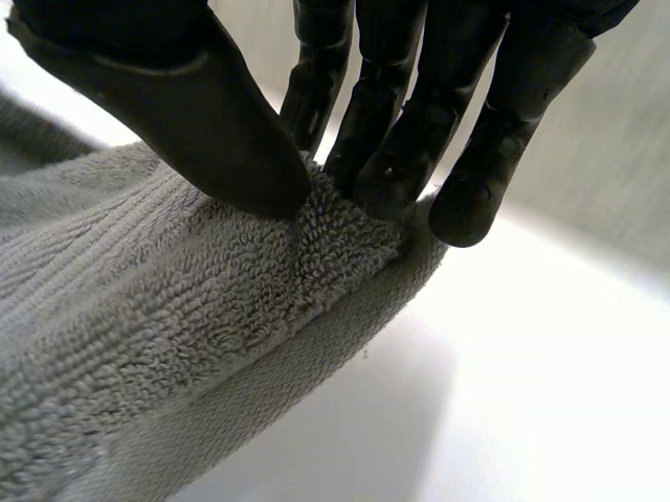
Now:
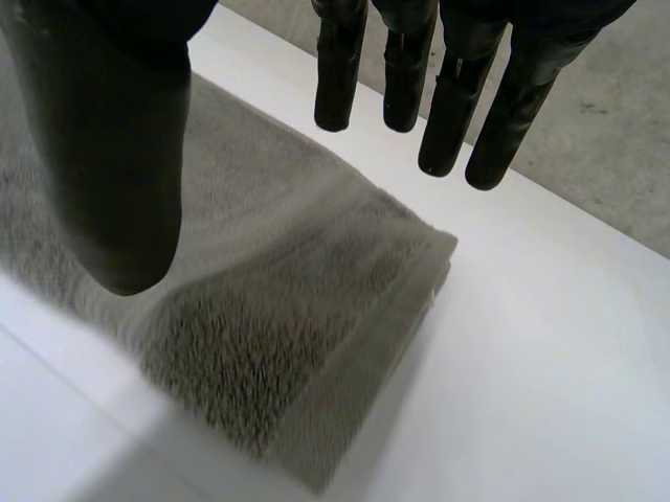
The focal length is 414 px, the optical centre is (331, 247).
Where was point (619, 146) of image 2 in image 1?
[669, 219]
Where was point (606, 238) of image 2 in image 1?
[667, 321]
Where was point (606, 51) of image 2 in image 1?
[643, 123]
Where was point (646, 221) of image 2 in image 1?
out of view
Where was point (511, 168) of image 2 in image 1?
hidden
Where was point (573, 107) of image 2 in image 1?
[612, 179]
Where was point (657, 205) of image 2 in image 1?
out of view
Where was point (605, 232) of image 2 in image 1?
[665, 313]
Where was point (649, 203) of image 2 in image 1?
out of view
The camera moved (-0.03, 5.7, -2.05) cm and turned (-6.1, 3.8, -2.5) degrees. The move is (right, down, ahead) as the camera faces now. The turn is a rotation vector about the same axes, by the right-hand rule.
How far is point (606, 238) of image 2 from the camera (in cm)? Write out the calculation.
Same point in image 1: (667, 321)
Lens distortion: small
With the camera's turn undone = (667, 321) rotated by (6.1, -3.8, 2.5) degrees = (617, 287)
Disparity in y = 287 − 238 = 49 px
Pixels from centre = 287 − 247 = 40 px
Depth = (focal length × move down − pixels from centre × move ahead) / disparity = (414 × 5.7 − 40 × (-2.05)) / 49 = (2359.8 − (-82)) / 49 = 2441.8 / 49 = 49.8 cm
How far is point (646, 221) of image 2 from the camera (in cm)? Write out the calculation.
Same point in image 1: out of view, so can't triangulate
Depth by eye ≈ 51.6 cm
